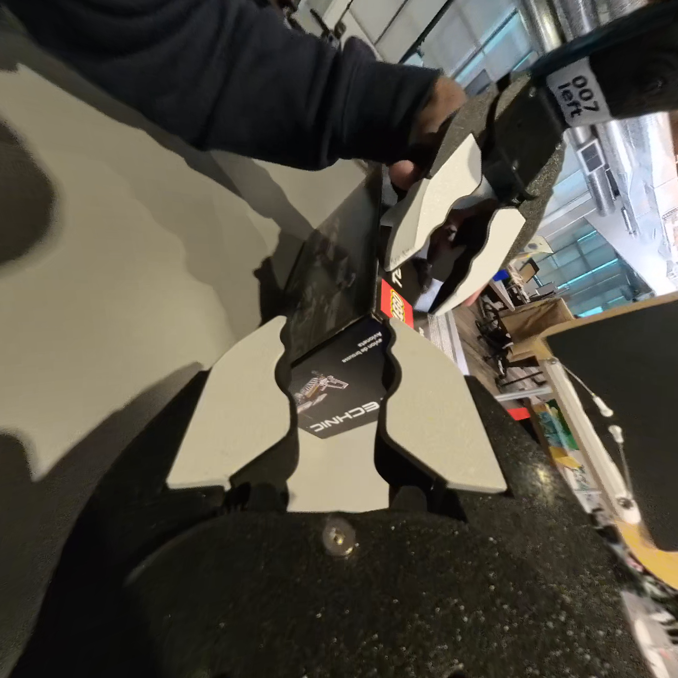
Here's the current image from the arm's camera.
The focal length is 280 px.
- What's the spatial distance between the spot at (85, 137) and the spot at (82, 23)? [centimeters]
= 7.2
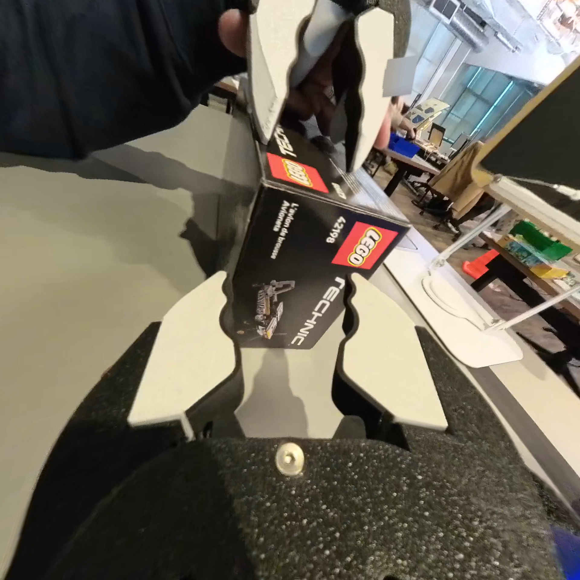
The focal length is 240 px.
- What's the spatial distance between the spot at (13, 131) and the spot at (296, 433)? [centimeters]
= 37.1
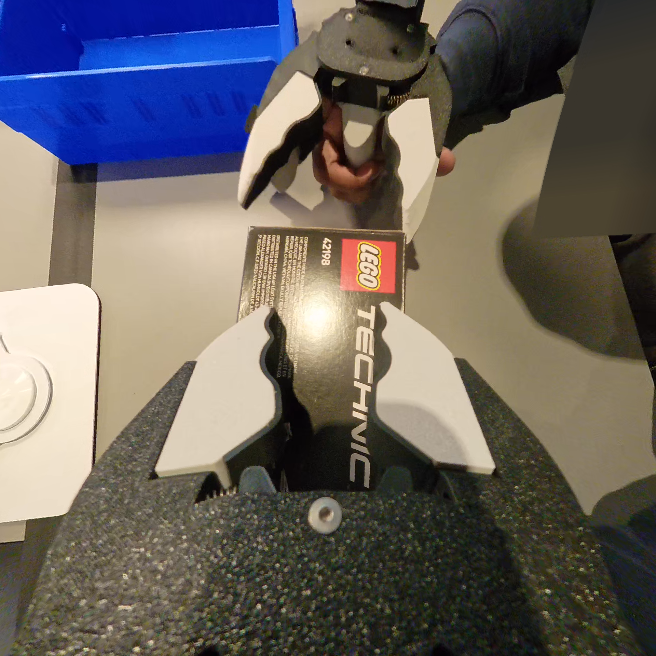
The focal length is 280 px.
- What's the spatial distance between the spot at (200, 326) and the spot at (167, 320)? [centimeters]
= 3.7
